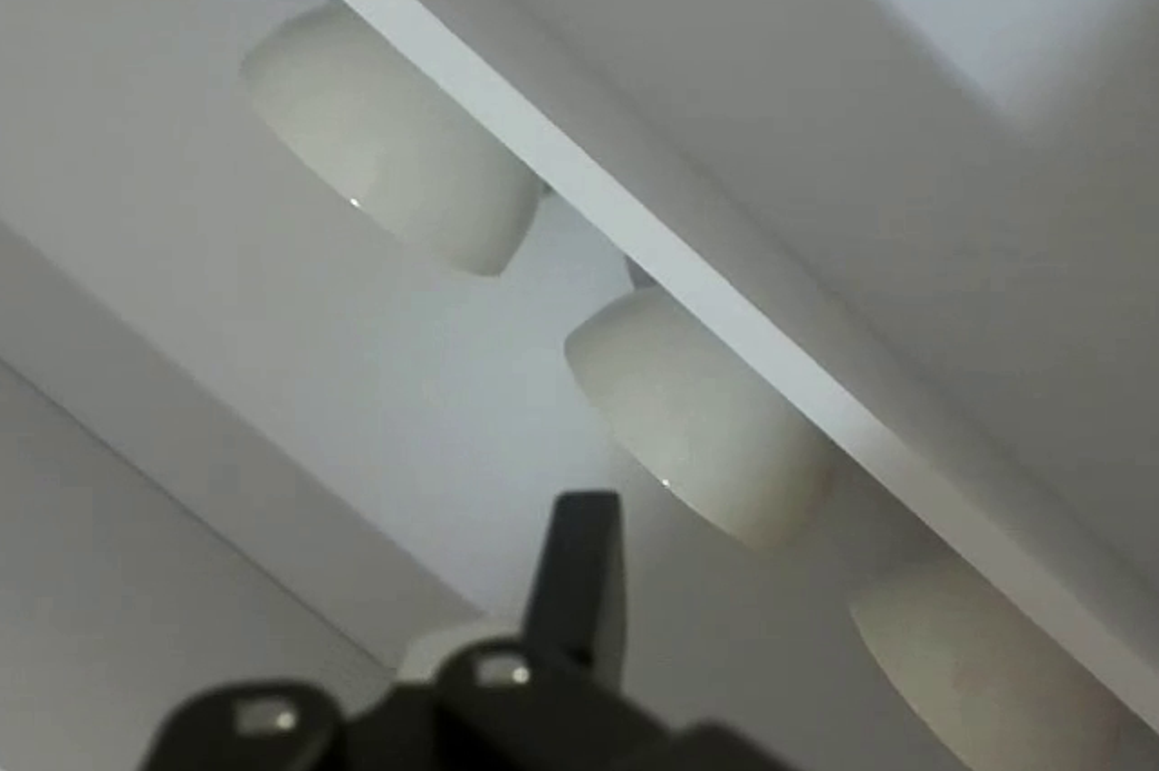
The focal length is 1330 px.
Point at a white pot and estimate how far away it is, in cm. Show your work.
Location: (379, 133)
Edge pixels: (270, 36), (513, 250)
Apparent span = √((513 − 270)² + (250 − 36)²) = 324 px
Real span ≈ 12.9 cm
Distance = focal length × real span ÷ apparent span = 1330 × 12.9 ÷ 324 = 53.0 cm
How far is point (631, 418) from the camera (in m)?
0.538
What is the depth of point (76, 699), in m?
0.555
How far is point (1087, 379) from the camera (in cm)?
68.7
